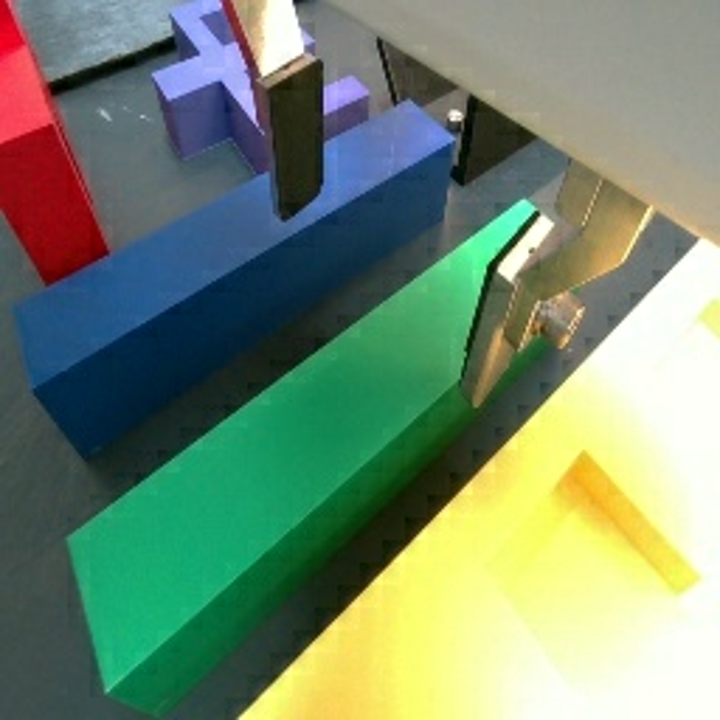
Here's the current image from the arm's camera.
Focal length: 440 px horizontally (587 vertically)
> real length of the blue block at x=111, y=344? Use a full sentence.
Measured along its longest side, the blue block at x=111, y=344 is about 197 mm.
> quick check: the blue block at x=111, y=344 or the yellow board closer to cam? Use a full sentence.
Of the blue block at x=111, y=344 and the yellow board, the camera is closer to the yellow board.
